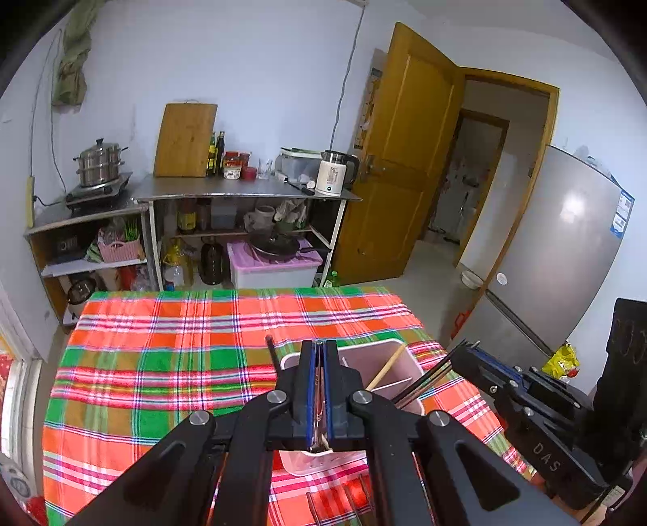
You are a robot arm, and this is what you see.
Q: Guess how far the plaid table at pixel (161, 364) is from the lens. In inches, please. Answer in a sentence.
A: The depth of the plaid table at pixel (161, 364) is 12.3 in.
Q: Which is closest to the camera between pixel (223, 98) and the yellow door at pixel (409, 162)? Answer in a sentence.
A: Checking pixel (223, 98) against the yellow door at pixel (409, 162), the one with less depth is pixel (223, 98).
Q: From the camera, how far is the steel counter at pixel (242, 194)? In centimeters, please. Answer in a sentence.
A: The distance from the camera to the steel counter at pixel (242, 194) is 105.5 cm.
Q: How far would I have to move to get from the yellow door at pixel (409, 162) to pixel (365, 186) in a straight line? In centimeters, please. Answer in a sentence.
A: The yellow door at pixel (409, 162) and pixel (365, 186) are 40.3 cm apart.
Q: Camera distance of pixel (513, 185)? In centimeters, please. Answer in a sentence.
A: From the viewpoint of this photo, pixel (513, 185) is 195.7 cm away.
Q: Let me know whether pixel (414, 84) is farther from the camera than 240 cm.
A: no
